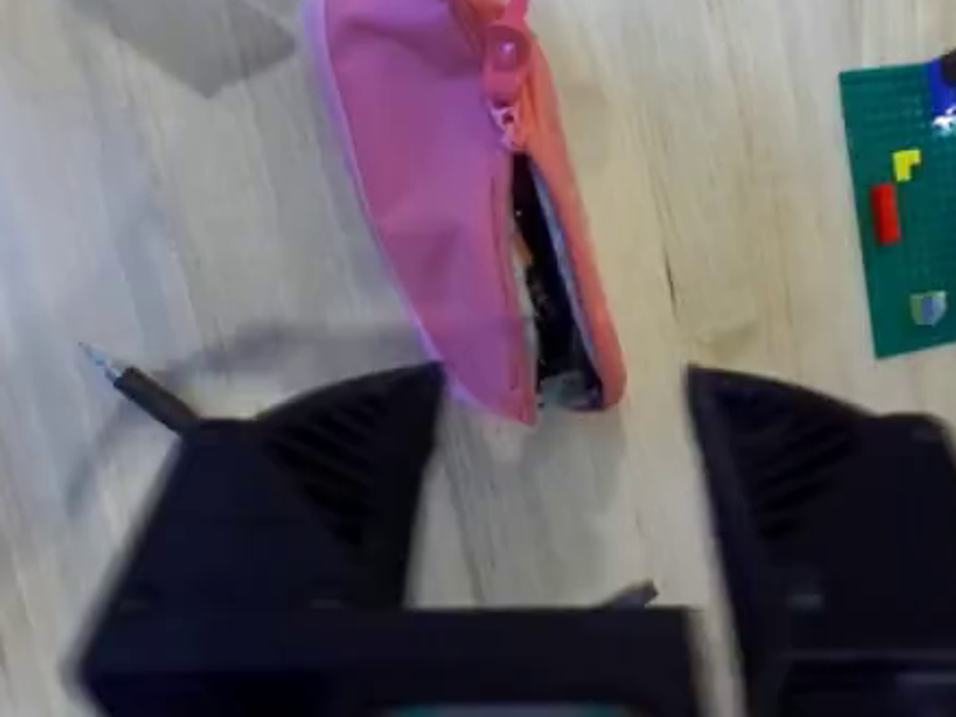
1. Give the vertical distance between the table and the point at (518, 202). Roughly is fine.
It's 3 inches up.
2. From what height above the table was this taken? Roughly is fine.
It's 15 inches up.
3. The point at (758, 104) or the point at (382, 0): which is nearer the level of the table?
It's the point at (758, 104).
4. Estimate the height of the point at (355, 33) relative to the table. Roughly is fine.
It's 2 inches up.
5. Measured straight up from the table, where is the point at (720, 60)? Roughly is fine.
It's 0 inches up.
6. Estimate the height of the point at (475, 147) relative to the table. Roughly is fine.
It's 3 inches up.
